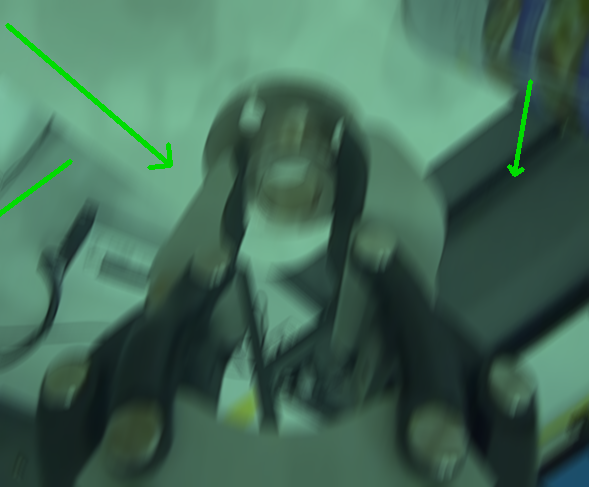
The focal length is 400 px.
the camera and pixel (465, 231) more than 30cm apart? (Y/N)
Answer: Y.
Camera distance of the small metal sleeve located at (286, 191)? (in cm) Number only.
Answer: 13.4
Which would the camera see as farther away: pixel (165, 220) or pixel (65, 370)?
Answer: pixel (165, 220)
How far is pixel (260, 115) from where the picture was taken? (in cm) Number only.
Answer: 12.1
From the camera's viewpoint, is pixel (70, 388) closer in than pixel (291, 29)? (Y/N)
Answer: Y.
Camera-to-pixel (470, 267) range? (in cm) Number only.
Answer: 61.7
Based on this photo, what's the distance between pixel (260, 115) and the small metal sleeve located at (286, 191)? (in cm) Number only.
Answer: 2.7
